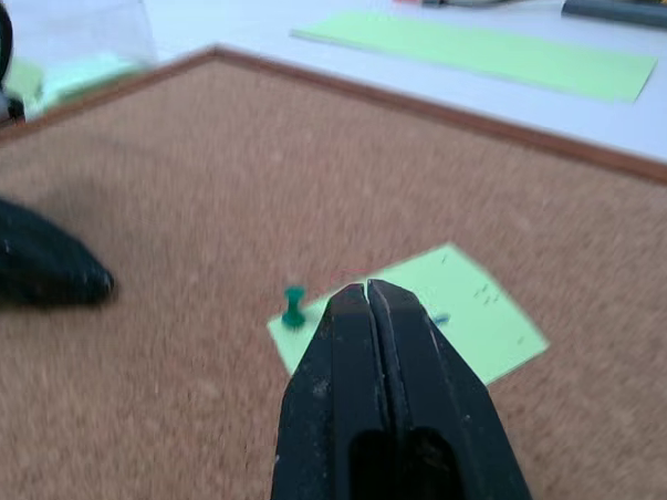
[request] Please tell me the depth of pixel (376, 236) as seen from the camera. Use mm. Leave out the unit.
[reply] 174
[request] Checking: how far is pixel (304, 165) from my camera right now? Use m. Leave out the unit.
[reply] 0.215
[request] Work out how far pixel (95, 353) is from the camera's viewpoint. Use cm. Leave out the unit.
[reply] 13.5
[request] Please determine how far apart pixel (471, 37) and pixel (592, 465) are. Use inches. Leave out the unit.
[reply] 14.7
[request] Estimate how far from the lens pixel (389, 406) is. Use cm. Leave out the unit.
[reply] 6.4
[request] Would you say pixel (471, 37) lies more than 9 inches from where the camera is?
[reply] Yes
